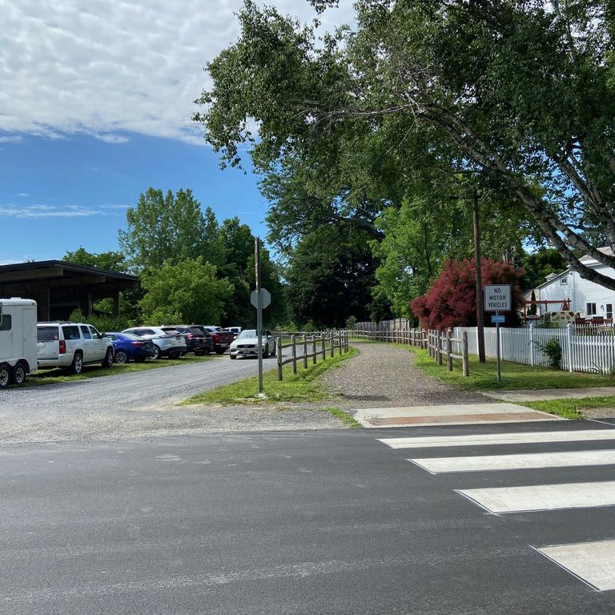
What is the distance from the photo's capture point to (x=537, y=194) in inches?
948

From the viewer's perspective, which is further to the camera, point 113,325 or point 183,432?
point 113,325

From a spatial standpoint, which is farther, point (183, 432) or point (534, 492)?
point (183, 432)

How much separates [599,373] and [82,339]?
1808 centimetres

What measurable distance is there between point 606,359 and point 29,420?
14949 mm

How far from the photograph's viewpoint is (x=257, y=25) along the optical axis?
14.1m

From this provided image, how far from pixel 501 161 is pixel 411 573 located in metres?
11.9

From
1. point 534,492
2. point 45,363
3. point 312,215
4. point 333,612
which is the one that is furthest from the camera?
point 312,215

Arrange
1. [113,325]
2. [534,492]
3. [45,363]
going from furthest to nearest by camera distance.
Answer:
1. [113,325]
2. [45,363]
3. [534,492]

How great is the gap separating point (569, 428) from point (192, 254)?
208 ft

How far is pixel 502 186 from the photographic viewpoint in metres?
14.8

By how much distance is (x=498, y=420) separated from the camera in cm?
1080

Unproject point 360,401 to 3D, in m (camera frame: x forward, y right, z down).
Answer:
(13.34, 1.16, 2.06)

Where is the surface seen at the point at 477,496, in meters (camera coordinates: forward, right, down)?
(5.82, 1.62, 1.81)

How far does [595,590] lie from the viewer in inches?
150

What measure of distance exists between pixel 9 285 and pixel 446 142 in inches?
1244

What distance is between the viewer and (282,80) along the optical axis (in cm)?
1427

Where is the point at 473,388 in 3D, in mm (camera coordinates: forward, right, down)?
(15453, 4212, 2060)

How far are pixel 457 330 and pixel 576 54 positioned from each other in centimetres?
1742

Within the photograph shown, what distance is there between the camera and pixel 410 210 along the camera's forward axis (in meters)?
37.8

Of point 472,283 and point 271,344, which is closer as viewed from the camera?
point 472,283

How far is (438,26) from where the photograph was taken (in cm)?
1395

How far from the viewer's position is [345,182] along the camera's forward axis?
18.5 meters
